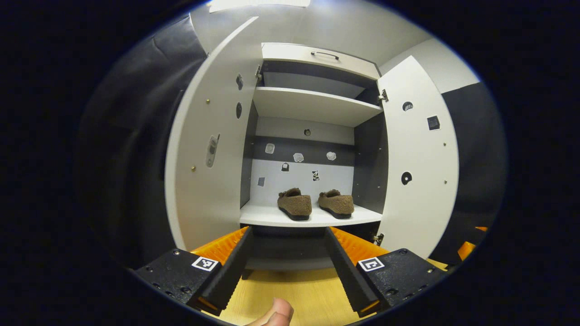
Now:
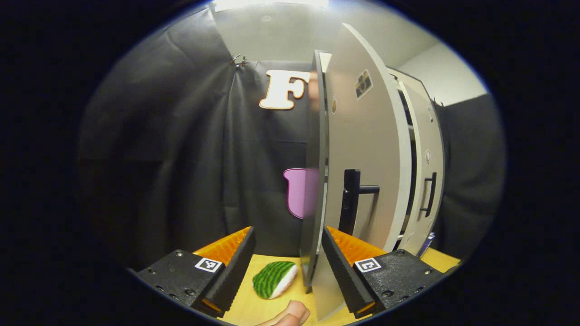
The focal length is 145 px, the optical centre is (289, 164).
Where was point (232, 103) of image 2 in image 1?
hidden
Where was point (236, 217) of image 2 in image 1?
hidden
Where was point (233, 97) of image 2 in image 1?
hidden
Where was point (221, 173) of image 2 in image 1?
hidden
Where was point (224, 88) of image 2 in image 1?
hidden
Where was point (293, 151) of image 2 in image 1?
hidden
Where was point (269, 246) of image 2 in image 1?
hidden
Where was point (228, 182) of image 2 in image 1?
hidden
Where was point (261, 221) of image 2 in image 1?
hidden
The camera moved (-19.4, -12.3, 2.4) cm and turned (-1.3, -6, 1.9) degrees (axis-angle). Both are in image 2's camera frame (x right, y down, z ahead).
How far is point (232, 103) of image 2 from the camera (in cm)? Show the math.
In image 1: hidden, so can't triangulate
Estimated depth ~ 65.8 cm
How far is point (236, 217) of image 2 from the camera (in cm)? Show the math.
In image 1: hidden, so can't triangulate
Estimated depth ~ 61.1 cm
